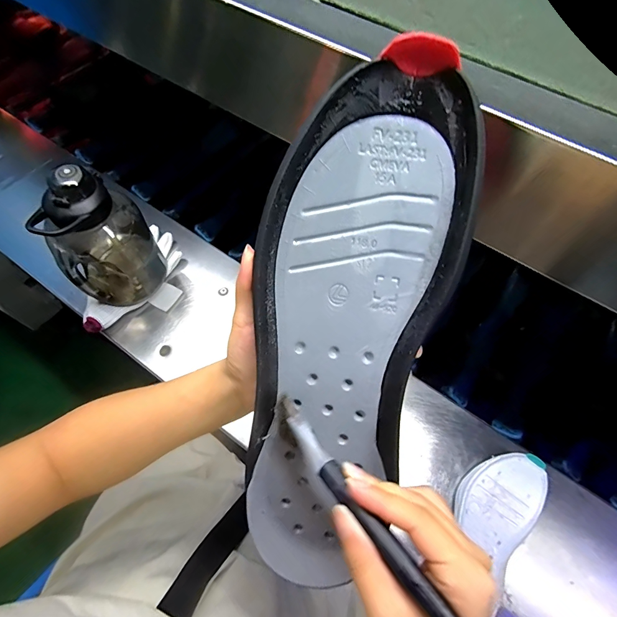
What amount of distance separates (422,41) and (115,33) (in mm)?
377

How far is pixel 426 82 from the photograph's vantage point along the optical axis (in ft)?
0.630

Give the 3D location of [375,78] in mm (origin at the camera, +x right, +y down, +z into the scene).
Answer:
(37, -126, 195)

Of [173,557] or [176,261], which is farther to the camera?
[176,261]

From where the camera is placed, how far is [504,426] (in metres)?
0.573

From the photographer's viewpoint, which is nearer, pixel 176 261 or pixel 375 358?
pixel 375 358

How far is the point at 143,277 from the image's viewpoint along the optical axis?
58.8cm

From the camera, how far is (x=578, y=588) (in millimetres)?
437

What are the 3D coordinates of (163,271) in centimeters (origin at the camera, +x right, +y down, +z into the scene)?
(-24.9, -6.3, 61.3)

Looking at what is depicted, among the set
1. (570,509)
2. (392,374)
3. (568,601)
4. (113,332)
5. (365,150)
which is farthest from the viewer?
(113,332)

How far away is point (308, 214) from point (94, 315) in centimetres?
47.6

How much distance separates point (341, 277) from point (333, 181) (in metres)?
0.061

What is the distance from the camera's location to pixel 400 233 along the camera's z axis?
22.6 centimetres

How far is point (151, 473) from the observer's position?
468mm

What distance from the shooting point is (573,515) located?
18.62 inches

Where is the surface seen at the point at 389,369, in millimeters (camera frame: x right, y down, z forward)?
(54, 41, 240)

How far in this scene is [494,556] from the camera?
0.435 metres

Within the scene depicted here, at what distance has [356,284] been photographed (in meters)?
0.238

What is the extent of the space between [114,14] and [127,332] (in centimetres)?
42.3

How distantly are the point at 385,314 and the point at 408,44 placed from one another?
148 mm

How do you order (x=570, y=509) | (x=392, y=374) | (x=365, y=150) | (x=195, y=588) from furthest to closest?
(x=570, y=509) > (x=195, y=588) > (x=392, y=374) > (x=365, y=150)

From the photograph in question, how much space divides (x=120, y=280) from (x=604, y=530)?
766 mm

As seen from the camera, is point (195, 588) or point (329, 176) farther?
point (195, 588)
